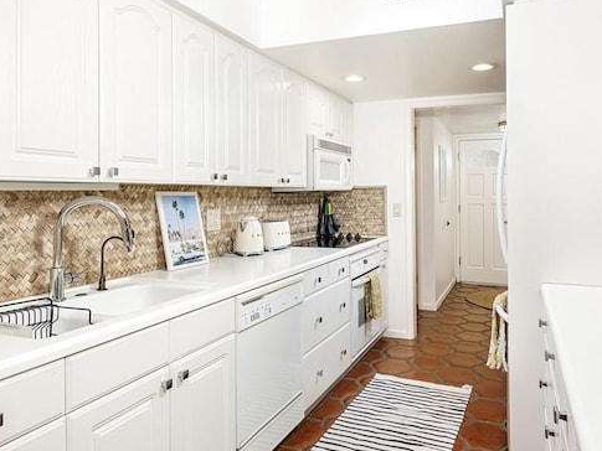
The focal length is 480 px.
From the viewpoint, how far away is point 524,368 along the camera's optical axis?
2.05 m

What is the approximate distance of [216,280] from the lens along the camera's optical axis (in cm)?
220

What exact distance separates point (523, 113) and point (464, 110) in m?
2.72

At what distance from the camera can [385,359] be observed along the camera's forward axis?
3772 millimetres

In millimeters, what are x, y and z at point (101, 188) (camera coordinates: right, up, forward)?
(-820, 151, 2010)

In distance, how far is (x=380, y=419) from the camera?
2756 mm

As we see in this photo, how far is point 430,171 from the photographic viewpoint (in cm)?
523

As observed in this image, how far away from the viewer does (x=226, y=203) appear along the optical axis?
3.10 metres

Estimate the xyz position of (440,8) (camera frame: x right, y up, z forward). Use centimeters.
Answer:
(71, 112, 238)

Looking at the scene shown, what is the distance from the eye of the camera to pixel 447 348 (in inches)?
156

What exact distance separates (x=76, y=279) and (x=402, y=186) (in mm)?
2902

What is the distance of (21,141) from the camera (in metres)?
1.56

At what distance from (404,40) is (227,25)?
0.97 meters

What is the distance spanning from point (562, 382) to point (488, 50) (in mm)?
2246

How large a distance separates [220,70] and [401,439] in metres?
2.18

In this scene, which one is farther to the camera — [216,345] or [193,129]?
[193,129]

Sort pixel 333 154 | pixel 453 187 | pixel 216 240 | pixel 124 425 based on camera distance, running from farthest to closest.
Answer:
pixel 453 187, pixel 333 154, pixel 216 240, pixel 124 425

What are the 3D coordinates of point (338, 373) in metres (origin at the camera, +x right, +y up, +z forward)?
(0.26, -1.00, 3.22)

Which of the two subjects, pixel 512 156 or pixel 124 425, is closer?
pixel 124 425

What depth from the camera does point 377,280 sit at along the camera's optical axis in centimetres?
382

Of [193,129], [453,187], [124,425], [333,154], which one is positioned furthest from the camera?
[453,187]

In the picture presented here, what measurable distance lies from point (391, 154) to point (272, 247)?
160cm

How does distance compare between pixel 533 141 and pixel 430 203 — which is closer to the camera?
pixel 533 141
